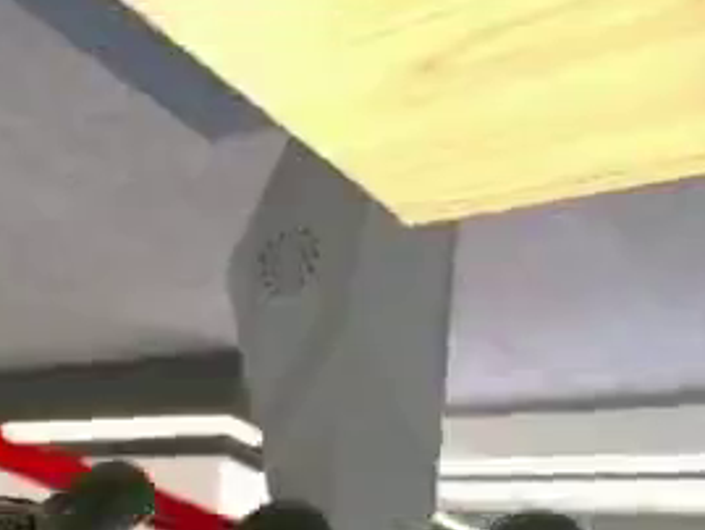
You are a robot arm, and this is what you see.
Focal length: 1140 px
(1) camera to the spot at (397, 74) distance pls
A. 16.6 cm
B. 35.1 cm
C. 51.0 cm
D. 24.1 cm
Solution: C
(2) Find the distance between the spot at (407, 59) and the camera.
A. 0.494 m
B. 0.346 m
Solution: A
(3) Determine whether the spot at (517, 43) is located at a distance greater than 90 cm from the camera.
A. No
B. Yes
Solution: A
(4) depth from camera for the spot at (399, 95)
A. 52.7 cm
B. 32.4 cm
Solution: A
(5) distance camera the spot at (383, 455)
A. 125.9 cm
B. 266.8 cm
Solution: A
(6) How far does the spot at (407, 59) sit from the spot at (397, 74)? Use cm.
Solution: 1.7 cm
